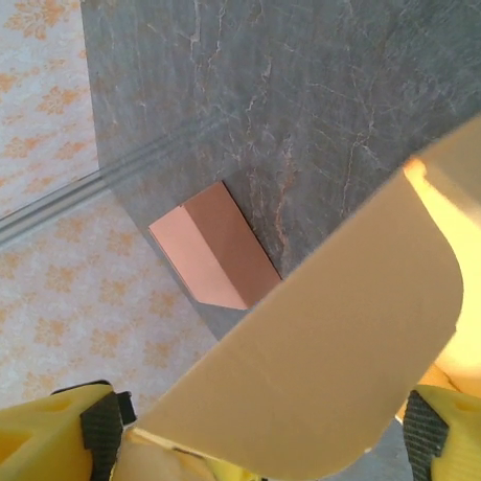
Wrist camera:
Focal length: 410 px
what's the side-to-side gap from the fingers to the small pink-brown carton at [215, 254]
Answer in millimeters. -> 35 mm to the left
Approach-axis distance from fingertips to the small pink-brown carton at [215, 254], please. Answer in millimeters. -> 222 mm
